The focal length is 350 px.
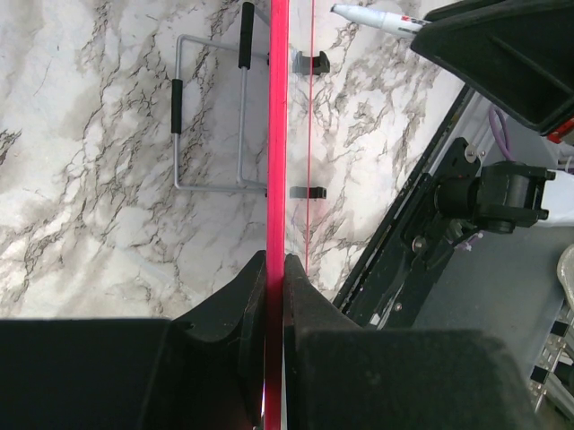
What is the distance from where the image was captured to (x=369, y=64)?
0.464 metres

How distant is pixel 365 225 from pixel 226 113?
9.25 inches

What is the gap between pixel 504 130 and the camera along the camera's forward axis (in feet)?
2.006

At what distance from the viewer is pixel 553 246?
2.373 feet

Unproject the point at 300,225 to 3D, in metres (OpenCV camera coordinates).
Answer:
(0.013, 0.007, 0.427)

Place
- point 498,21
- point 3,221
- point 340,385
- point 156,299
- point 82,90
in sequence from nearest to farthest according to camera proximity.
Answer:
1. point 340,385
2. point 498,21
3. point 3,221
4. point 82,90
5. point 156,299

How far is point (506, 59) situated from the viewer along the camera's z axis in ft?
0.561

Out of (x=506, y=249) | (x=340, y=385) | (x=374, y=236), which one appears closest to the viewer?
(x=340, y=385)

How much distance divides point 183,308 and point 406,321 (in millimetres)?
335

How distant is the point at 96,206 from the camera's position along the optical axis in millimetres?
324

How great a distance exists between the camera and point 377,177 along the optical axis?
1.593 ft

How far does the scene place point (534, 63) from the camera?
0.166 metres

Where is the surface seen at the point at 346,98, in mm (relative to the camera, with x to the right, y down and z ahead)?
(74, -156, 451)

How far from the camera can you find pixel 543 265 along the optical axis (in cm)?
70.8

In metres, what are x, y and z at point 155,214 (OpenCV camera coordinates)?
(-0.134, -0.005, 0.350)

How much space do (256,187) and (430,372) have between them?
371 millimetres

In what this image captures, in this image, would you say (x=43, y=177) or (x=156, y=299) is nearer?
(x=43, y=177)

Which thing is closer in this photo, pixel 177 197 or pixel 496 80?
pixel 496 80

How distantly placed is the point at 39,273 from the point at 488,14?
1.227ft

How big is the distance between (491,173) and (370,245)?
17.8 centimetres

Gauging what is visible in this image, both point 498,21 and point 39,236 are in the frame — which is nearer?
point 498,21

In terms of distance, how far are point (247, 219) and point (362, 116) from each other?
0.689ft

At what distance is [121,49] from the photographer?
32.5 centimetres
